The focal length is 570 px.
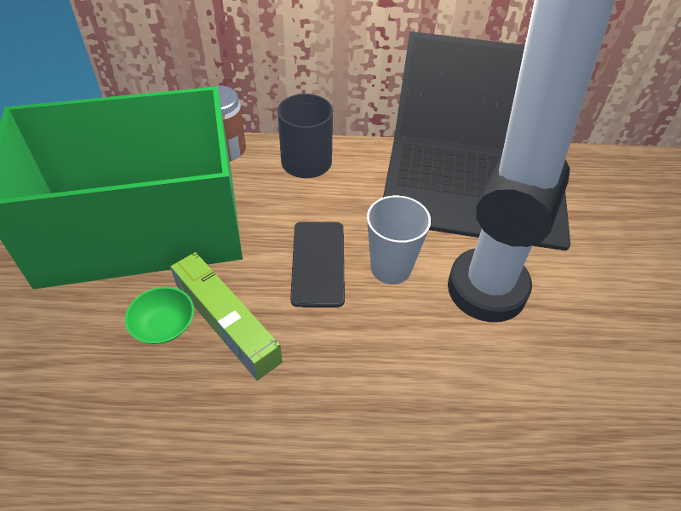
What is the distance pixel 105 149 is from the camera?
2.933 feet

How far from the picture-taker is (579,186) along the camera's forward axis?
0.99 meters

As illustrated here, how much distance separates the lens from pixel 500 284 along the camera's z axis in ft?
2.54

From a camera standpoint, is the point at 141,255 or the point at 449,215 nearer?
the point at 141,255

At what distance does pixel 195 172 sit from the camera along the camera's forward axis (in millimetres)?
966

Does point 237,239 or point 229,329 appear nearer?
point 229,329

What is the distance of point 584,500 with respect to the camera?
655mm

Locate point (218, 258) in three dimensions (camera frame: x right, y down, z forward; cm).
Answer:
(-18.2, 0.4, 85.3)

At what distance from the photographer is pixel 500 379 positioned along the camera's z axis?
29.53 inches

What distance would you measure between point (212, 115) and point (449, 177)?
1.324ft

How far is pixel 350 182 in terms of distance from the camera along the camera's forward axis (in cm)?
98.0

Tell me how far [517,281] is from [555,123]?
0.959 ft

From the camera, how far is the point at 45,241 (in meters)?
0.76

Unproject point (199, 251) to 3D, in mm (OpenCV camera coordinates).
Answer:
(-205, -6, 833)

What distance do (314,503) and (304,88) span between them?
3.063ft

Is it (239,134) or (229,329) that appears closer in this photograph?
(229,329)

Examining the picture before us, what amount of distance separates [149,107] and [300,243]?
0.990 feet
